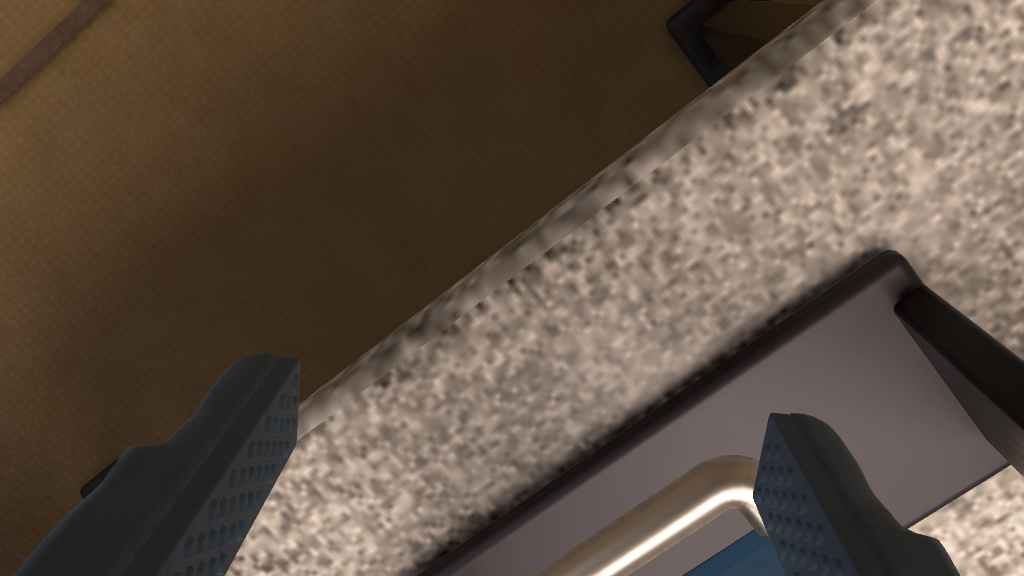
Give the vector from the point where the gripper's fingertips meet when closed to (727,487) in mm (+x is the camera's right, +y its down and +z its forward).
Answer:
(53, 27, 80)

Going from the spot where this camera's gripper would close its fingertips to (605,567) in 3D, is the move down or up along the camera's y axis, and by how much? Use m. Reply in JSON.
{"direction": "down", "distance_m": 0.050}

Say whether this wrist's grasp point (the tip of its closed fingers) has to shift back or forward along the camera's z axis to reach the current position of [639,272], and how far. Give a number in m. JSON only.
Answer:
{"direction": "forward", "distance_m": 0.195}

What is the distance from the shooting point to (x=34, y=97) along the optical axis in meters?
1.08

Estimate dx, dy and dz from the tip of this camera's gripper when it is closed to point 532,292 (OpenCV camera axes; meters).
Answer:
(0.005, -0.023, 0.199)

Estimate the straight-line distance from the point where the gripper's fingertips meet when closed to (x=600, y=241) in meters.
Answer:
0.20

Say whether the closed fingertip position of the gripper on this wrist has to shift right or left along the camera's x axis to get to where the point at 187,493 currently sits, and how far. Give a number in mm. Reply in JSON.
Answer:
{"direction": "left", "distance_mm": 43}

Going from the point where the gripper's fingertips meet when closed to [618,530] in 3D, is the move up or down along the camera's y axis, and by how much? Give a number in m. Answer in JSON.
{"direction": "down", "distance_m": 0.041}

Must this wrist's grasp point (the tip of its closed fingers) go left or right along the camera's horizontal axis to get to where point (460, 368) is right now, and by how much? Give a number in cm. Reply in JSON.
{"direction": "left", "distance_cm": 2.3}

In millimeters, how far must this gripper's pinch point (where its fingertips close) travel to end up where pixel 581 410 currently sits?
216

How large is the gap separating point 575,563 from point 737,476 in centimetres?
5.0

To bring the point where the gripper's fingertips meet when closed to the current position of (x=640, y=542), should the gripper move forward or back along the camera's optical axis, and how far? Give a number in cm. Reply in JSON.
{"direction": "forward", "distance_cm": 8.6}

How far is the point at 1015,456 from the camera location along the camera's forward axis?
312mm

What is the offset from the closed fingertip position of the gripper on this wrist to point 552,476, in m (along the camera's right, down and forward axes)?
(0.013, 0.053, 0.222)

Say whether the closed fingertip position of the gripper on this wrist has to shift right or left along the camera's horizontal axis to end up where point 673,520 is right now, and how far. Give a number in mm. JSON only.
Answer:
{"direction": "right", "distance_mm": 39}

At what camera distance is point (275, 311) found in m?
1.15

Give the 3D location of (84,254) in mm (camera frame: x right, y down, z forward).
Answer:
(-510, -40, 1134)

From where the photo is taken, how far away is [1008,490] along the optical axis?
0.38 m
